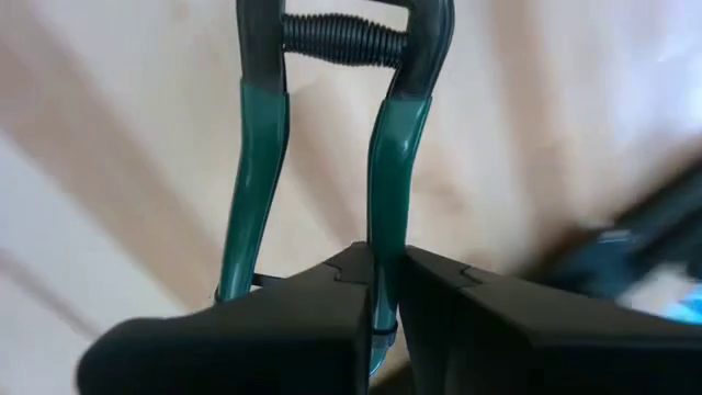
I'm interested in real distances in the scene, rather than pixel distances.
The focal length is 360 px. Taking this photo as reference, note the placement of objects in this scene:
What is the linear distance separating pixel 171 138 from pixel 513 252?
242 millimetres

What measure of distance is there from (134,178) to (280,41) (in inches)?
4.85

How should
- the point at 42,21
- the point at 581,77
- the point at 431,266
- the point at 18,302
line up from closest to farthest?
the point at 431,266, the point at 42,21, the point at 18,302, the point at 581,77

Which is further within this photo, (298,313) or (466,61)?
(466,61)

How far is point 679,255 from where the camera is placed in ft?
1.053

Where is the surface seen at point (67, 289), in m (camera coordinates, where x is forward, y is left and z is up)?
(0.171, 0.137, -0.043)

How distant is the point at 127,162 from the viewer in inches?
6.30

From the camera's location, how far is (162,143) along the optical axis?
16.2cm

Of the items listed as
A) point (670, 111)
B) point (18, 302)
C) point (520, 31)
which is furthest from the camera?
point (670, 111)

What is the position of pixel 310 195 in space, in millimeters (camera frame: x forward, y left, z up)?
(197, 22, 2)

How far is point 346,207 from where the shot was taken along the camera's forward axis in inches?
8.16

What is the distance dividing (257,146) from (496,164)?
187 millimetres

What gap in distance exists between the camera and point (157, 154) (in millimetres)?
163

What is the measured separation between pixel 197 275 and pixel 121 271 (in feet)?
0.118

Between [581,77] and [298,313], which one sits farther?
[581,77]

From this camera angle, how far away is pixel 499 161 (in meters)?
0.233

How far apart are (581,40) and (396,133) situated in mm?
210

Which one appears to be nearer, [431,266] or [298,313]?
[298,313]

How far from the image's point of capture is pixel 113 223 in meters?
0.167

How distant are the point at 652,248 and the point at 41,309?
1.420ft

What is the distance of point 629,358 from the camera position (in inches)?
1.40

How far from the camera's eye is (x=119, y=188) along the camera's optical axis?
0.163m

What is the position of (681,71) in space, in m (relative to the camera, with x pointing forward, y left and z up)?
(0.260, -0.243, 0.094)
